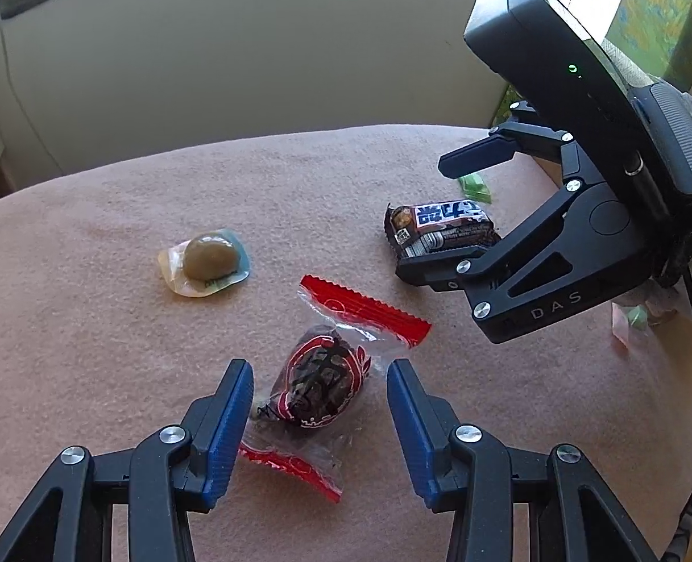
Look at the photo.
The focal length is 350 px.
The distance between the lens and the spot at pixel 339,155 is 0.246 metres.
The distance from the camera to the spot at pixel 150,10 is 0.349 metres.
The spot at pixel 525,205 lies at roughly 0.262 metres from the camera.
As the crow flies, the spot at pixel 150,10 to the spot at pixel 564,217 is 0.589 metres.
